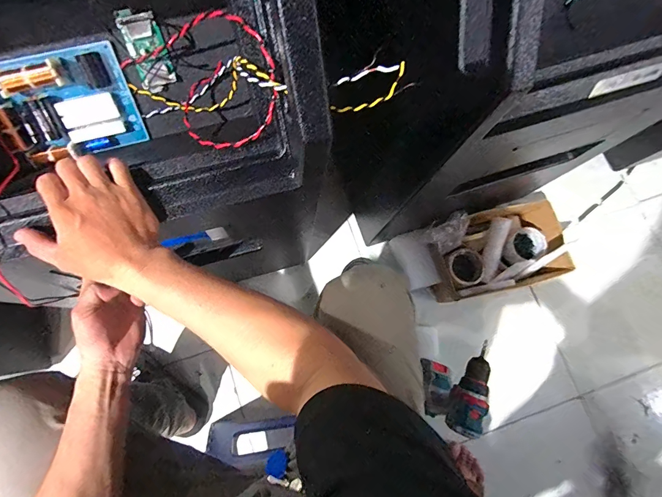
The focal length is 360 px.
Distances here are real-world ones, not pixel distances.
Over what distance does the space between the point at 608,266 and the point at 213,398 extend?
1.078m

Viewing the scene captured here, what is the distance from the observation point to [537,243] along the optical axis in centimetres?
93.4

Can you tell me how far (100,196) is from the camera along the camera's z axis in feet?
1.056

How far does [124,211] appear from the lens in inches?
13.24

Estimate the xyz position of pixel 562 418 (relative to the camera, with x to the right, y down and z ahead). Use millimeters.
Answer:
(562, 417, 929)

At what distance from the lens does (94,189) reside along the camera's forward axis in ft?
1.062

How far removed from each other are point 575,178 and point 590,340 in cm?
45.4

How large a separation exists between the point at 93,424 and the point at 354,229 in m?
0.722

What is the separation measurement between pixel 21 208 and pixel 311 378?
0.337 metres

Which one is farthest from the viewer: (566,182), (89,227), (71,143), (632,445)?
(566,182)

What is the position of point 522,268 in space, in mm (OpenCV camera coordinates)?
(444, 48, 883)

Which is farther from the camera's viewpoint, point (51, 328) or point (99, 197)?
point (51, 328)

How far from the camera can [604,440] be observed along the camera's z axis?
90.7 cm

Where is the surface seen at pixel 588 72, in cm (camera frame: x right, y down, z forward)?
(30.6, -21.1, 45.5)

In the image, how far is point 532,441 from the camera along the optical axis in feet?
3.044

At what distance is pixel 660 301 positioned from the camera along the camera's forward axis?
1056mm

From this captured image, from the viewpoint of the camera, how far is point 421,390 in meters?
0.449

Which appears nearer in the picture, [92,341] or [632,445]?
[92,341]

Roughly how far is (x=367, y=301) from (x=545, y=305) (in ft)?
2.528

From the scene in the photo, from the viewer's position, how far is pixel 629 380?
98.8cm

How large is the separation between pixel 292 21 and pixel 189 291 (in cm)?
24.3

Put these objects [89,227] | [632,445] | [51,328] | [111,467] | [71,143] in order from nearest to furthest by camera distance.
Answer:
[89,227], [111,467], [71,143], [51,328], [632,445]

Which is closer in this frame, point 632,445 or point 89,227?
point 89,227
